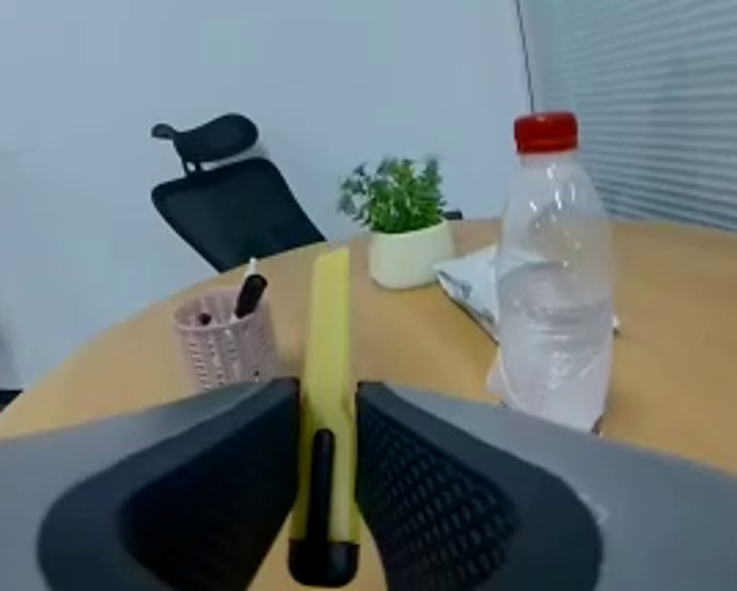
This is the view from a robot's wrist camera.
Of the slim yellow utility knife at (328, 399) and the pink pen cup at (224, 331), the one sitting further away is the pink pen cup.
In the comparison between pixel (334, 479) and pixel (675, 317), the closer to the camera is pixel (334, 479).
The small potted plant at (408, 221) appears at a camera distance of 56.4 centimetres.
